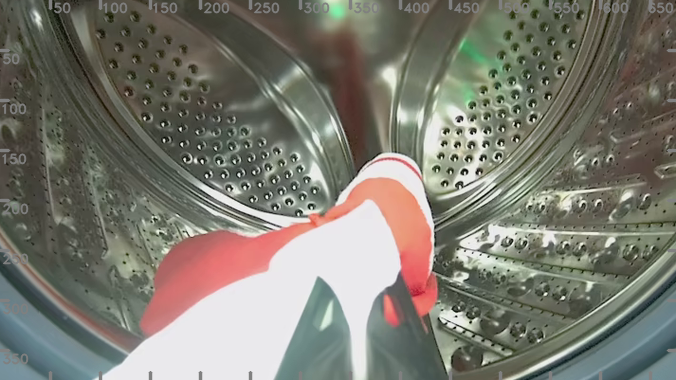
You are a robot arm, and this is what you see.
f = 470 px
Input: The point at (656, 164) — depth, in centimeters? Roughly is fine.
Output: Roughly 32 cm.
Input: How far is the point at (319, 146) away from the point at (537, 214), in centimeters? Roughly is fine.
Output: Roughly 21 cm.
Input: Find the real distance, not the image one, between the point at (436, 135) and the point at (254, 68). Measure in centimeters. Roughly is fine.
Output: Roughly 17 cm.
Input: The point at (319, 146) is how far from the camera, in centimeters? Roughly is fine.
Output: Roughly 43 cm.
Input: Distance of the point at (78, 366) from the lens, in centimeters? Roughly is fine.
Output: Roughly 18 cm.
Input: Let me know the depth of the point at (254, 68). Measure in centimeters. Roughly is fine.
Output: Roughly 40 cm.
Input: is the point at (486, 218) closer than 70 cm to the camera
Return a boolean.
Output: True
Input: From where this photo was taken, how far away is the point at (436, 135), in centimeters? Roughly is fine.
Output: Roughly 43 cm.
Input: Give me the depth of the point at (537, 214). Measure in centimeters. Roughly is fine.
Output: Roughly 41 cm.
